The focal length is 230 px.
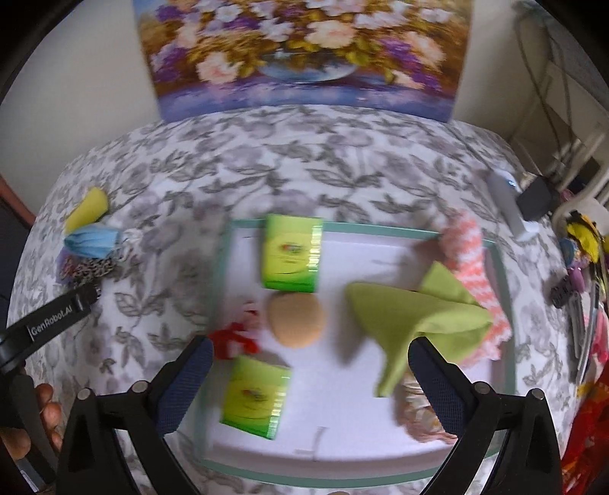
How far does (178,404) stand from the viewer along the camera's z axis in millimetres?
68

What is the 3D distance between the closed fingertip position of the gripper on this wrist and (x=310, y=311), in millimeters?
65

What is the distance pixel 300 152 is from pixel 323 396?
0.286 metres

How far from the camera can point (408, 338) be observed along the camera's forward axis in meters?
0.131

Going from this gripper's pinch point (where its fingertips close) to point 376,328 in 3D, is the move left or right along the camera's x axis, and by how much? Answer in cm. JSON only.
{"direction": "right", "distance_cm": 5.0}

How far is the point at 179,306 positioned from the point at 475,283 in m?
0.299

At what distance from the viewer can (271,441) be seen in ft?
0.534

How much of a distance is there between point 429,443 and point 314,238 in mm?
223

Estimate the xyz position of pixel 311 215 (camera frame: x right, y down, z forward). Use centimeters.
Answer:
(0.3, -5.7, 25.2)

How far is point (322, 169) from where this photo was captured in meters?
0.280

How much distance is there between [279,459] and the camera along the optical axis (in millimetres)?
156

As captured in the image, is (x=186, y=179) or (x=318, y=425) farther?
(x=186, y=179)

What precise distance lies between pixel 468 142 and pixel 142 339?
58.9 cm

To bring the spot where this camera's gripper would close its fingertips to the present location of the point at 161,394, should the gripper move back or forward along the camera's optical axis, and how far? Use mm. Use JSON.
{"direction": "back", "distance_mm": 69}

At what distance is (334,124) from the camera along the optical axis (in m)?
0.321

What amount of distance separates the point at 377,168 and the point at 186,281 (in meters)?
0.271

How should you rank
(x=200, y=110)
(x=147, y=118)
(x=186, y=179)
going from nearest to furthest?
(x=186, y=179) < (x=200, y=110) < (x=147, y=118)

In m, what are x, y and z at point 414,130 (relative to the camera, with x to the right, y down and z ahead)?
(0.182, -0.237, 0.322)

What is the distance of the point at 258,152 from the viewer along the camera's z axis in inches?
11.10

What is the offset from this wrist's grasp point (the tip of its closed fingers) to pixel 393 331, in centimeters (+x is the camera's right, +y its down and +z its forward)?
(5.7, 0.6, 1.9)

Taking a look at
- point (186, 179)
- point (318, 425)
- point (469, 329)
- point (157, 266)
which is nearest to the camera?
point (469, 329)

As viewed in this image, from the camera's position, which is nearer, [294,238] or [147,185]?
[294,238]

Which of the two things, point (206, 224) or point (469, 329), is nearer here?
point (469, 329)

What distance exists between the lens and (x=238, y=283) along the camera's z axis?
0.220 metres

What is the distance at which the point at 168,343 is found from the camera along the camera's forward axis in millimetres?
200

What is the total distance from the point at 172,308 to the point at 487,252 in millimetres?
356

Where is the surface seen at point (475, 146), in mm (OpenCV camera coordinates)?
(320, -232, 317)
